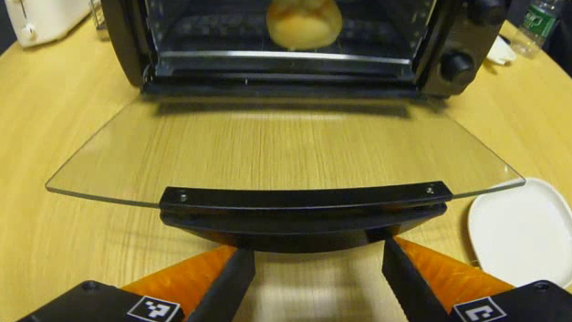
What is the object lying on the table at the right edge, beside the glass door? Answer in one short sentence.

It is a white plate.

Find which of the point at <460, 144> and the point at <263, 272> lies farther from the camera.

It's the point at <460, 144>.

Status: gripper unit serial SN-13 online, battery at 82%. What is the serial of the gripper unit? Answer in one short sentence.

The gripper unit's serial is SN-13.

Is the point at <403, 140> nearer than 55 centimetres to the camera or not? (yes/no)

Yes.

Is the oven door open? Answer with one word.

Yes

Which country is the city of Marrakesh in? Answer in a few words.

It is in Morocco.

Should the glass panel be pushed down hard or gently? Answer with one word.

Gently

Out of the point at <254, 115> and the door handle near <306, 206>, which one is the farther away?

The point at <254, 115>.

